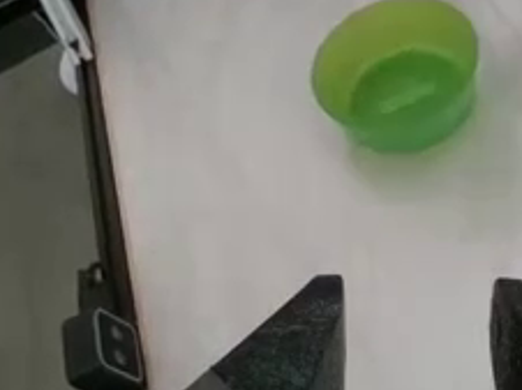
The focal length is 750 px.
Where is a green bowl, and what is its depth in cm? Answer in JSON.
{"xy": [400, 51], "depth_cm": 56.9}
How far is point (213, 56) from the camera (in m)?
0.682
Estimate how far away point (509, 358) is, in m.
0.092
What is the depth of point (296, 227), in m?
0.553
